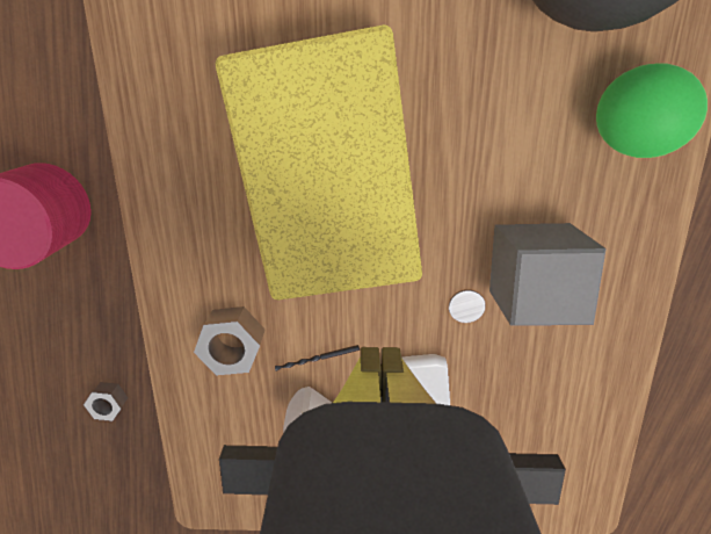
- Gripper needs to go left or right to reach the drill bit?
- Left
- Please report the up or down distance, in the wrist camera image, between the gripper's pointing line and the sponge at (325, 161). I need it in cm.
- 7 cm up
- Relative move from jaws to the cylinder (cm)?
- 16 cm left / 4 cm up / 5 cm forward
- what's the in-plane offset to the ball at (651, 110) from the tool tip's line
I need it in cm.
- 11 cm right / 9 cm up
